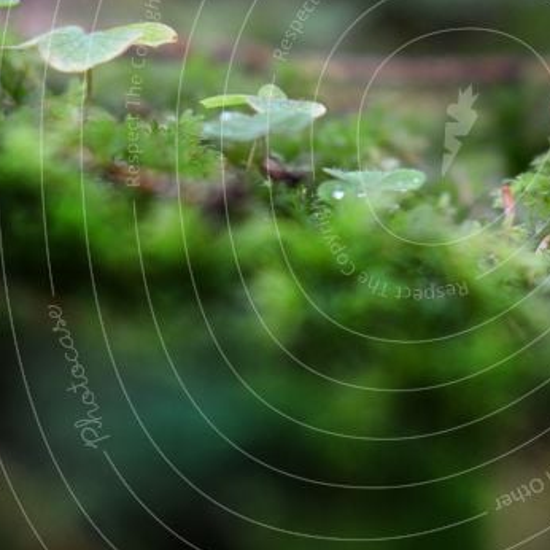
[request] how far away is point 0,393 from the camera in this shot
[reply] about 298 millimetres
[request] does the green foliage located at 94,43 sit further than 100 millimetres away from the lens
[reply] yes
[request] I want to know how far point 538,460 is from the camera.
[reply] about 309 millimetres
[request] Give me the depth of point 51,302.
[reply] about 288 millimetres
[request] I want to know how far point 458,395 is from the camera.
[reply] about 285 millimetres
